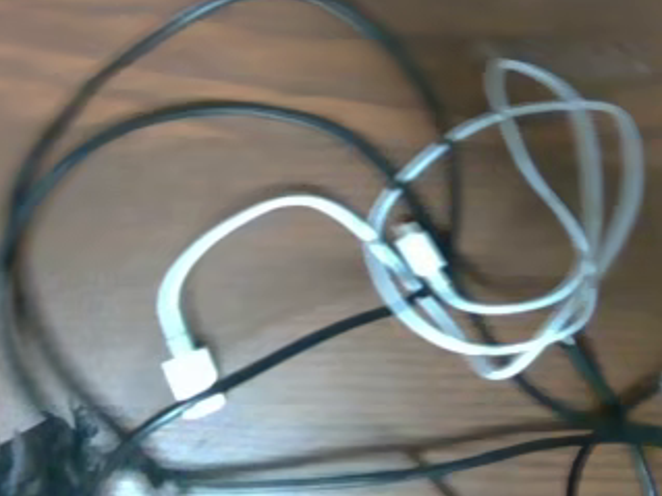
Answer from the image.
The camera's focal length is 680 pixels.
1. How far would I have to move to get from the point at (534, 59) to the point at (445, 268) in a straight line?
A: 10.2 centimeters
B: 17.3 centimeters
A
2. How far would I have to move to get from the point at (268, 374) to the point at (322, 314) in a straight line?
3.4 centimeters
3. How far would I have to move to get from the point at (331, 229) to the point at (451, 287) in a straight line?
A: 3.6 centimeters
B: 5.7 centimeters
B
